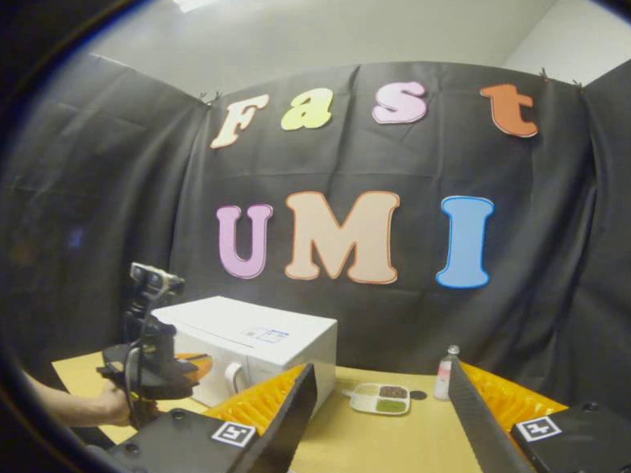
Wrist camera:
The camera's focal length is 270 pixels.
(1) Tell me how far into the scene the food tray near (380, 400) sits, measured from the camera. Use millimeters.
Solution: 548 mm
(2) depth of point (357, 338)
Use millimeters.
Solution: 769 mm
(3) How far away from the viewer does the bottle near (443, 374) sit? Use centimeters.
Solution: 53.3 cm
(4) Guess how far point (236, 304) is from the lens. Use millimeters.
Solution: 733 mm
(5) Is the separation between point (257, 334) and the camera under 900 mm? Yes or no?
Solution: Yes
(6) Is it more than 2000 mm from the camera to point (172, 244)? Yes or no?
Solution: No
